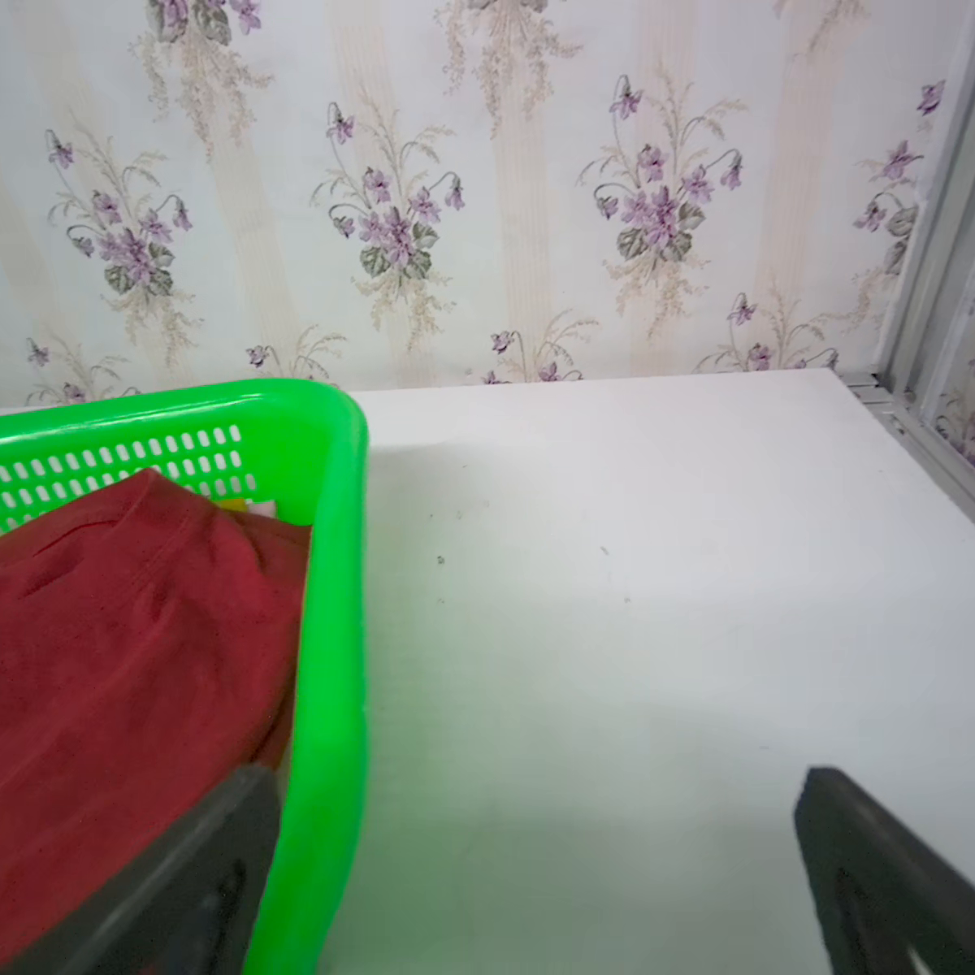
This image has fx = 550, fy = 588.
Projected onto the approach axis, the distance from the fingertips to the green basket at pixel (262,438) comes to 22 centimetres.
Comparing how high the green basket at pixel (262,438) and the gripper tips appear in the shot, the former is higher.
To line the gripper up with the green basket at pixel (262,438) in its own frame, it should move 15 centimetres to the left and 3 centimetres down.
